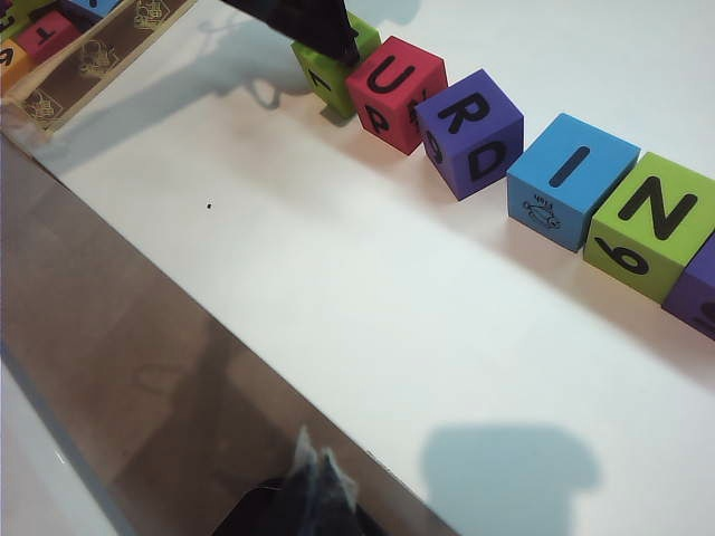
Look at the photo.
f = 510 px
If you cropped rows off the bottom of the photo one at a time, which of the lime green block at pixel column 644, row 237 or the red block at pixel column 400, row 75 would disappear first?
The lime green block
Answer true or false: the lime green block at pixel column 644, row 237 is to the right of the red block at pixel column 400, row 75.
True
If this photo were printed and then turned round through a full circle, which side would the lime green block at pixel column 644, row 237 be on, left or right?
Right
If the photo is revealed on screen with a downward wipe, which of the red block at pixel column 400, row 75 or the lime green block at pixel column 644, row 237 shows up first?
The red block
